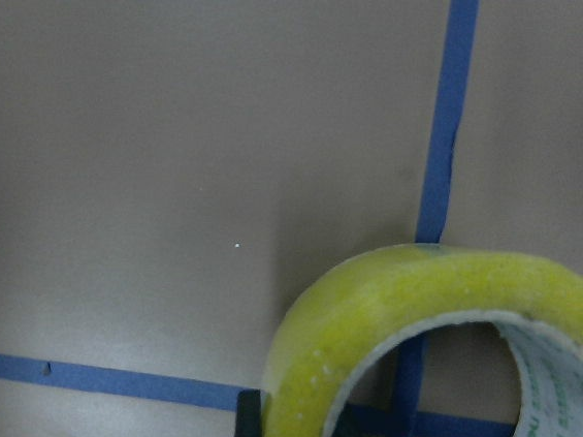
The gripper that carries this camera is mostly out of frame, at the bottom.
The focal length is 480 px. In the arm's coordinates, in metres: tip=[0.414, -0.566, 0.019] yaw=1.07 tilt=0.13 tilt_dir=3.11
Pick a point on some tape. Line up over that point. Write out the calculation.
Tape: pixel (389, 294)
Where the gripper would land: (290, 422)
Gap right in the picture: about 0.027 m
Gap up in the picture: about 0.045 m
Picture right, in the arm's axes = (cos(yaw), sin(yaw)) = (cos(1.07), sin(1.07)) = (0.480, 0.877)
Picture up, in the arm's axes = (-sin(yaw), cos(yaw)) = (-0.877, 0.480)
Move = gap right * picture right + gap up * picture up = 0.027 * (0.480, 0.877) + 0.045 * (-0.877, 0.480) = (-0.027, 0.045) m
New position = tip + move = (0.414, -0.566) + (-0.027, 0.045) = (0.387, -0.521) m
Length of the move = sqrt((-0.027)^2 + 0.045^2) = 0.052 m
Lined up to begin with (within 0.02 m)? 0.052 >= 0.02, so no
